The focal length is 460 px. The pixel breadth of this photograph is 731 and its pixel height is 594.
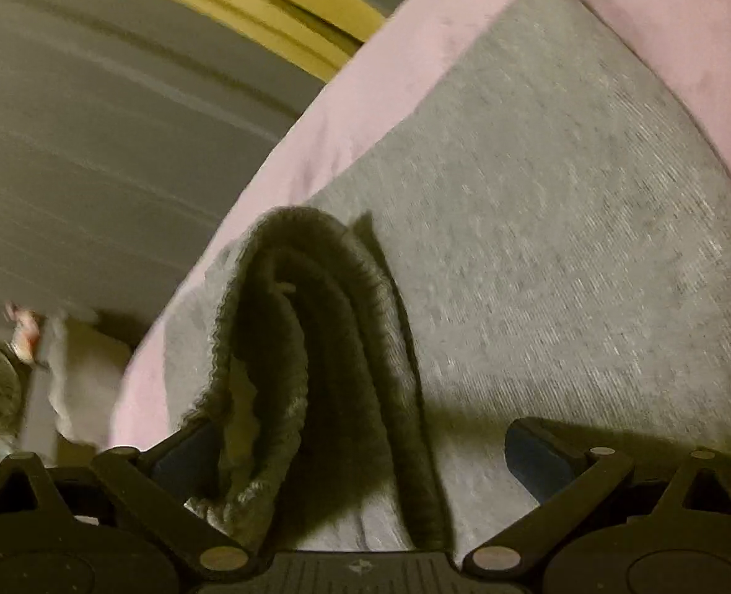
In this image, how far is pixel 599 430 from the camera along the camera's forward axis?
4.80 inches

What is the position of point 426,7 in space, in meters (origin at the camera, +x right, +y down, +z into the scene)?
(0.045, -0.215, 0.291)

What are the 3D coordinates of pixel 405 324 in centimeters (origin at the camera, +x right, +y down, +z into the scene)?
(1.7, 1.2, 20.1)

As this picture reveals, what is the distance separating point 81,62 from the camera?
853mm

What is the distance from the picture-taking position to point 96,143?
3.434 feet

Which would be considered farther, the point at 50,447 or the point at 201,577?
the point at 50,447

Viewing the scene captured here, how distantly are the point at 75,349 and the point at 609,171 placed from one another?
164.8cm

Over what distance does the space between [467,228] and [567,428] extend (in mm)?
91

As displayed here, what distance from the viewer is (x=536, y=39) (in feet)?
0.563

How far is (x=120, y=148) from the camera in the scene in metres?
1.081

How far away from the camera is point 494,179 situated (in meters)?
0.180

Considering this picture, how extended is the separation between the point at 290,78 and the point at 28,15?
27.13 inches

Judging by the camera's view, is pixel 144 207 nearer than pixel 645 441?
No

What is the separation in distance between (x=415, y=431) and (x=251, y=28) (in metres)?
1.021

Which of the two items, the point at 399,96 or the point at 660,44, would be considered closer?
the point at 660,44

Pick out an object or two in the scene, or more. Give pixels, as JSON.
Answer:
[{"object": "pants", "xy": [573, 215]}, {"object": "ribbed cuffs", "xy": [306, 353]}]

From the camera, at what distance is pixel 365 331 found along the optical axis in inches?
7.97

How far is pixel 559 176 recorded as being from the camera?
0.155m
